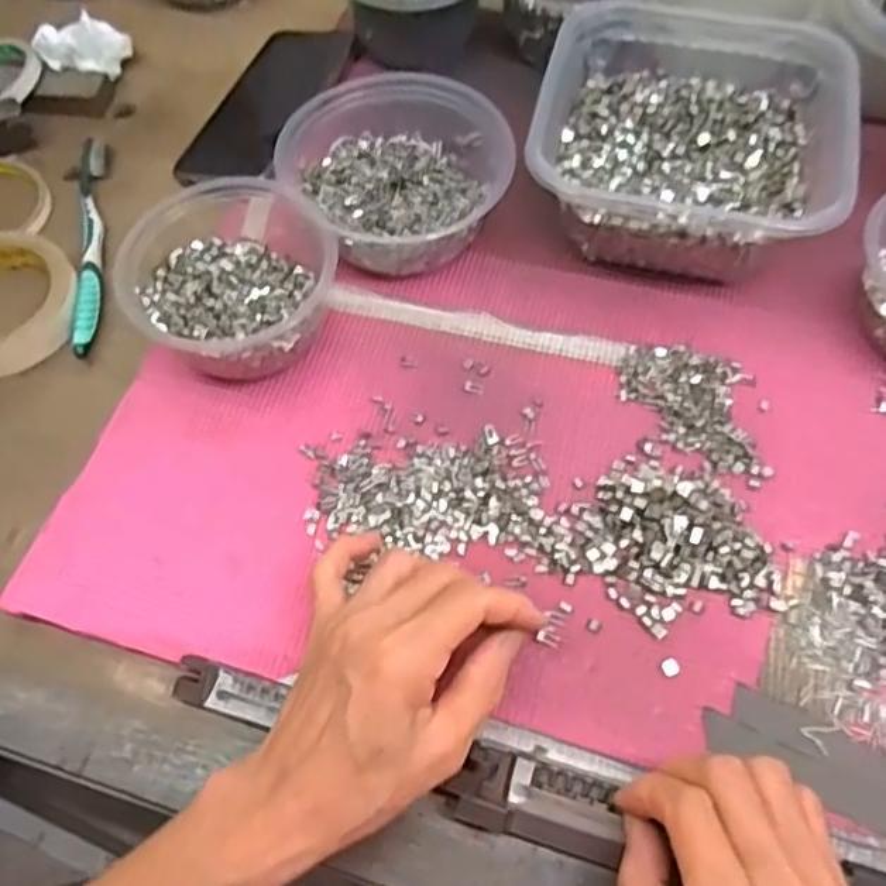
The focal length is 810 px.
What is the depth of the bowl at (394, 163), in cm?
49.4
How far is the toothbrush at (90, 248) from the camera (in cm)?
52.0
